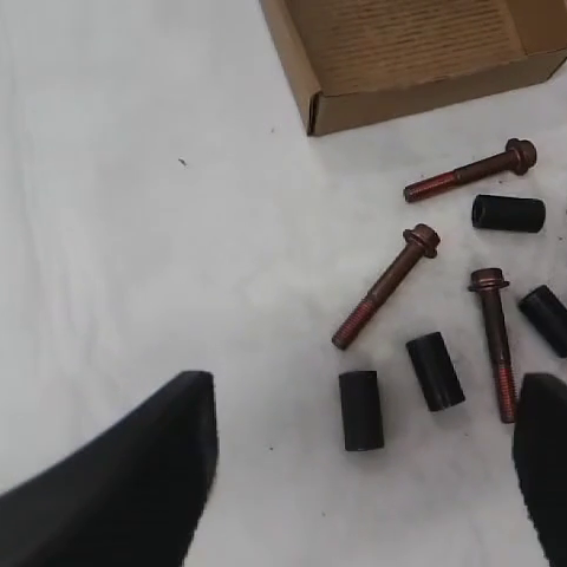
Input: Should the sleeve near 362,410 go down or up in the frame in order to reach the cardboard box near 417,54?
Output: Up.
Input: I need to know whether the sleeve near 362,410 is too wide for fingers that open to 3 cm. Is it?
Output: No.
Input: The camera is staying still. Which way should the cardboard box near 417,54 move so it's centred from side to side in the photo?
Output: Left.
